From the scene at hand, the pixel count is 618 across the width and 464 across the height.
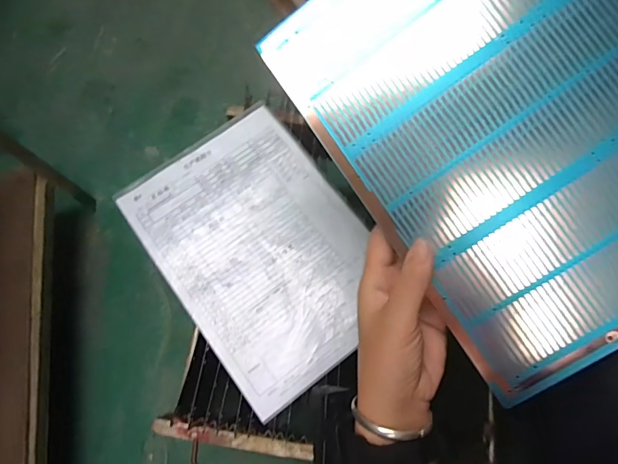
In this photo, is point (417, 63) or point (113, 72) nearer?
point (417, 63)

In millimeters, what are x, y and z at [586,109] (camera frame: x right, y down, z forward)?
(172, -76, 263)

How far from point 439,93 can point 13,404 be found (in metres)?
0.64

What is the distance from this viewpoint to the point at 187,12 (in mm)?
976

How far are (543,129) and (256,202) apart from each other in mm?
305

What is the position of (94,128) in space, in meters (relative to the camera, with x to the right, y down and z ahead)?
(-0.443, -0.215, 0.876)

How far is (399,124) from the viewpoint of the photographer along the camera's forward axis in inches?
11.24

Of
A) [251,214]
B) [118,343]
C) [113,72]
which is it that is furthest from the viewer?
[113,72]

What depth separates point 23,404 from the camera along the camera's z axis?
0.56 meters

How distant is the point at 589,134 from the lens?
264 mm

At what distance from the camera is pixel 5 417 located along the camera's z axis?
553 millimetres

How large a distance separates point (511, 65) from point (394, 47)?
7.6 centimetres

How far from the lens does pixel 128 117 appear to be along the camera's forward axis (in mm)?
885

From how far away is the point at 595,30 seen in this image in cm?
26.6

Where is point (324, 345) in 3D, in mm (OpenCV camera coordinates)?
(16, 118, 439)

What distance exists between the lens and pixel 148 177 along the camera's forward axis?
504mm

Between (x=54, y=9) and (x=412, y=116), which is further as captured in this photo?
(x=54, y=9)

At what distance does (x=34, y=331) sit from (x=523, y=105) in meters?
0.66

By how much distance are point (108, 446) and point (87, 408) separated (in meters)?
0.07

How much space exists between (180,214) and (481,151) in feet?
1.08

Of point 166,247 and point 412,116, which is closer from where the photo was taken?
point 412,116

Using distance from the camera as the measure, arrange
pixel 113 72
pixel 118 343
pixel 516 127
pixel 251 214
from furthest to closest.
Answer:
1. pixel 113 72
2. pixel 118 343
3. pixel 251 214
4. pixel 516 127

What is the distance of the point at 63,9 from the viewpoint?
3.107ft
